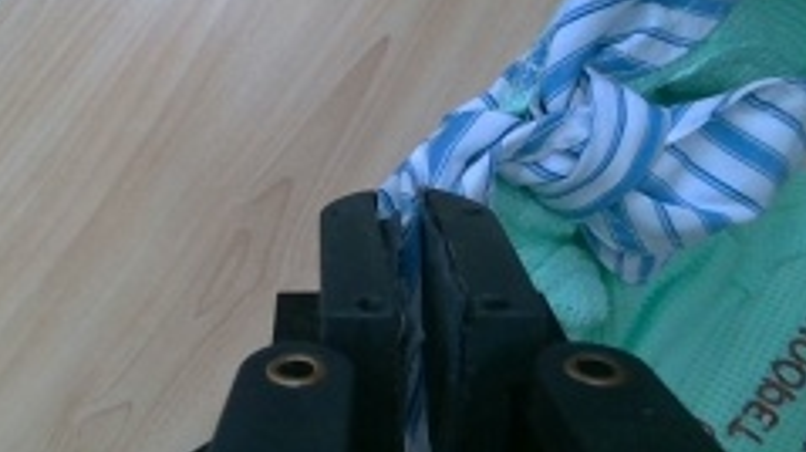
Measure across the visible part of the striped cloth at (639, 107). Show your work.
True span ≈ 4.2 cm
Edge pixels: (547, 27), (759, 211)
Span in the image = √((759 - 547)² + (211 - 27)²) = 281 px
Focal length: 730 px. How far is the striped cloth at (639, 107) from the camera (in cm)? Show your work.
Distance from the camera = focal length · true span / span in the image = 730 · 4.2 / 281 = 10.9 cm
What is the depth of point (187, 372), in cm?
25.4
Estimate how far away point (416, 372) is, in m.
0.093
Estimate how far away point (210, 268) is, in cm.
26.8
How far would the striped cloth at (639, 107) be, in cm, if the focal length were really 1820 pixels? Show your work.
Distance from the camera = focal length · true span / span in the image = 1820 · 4.2 / 281 = 27.2 cm
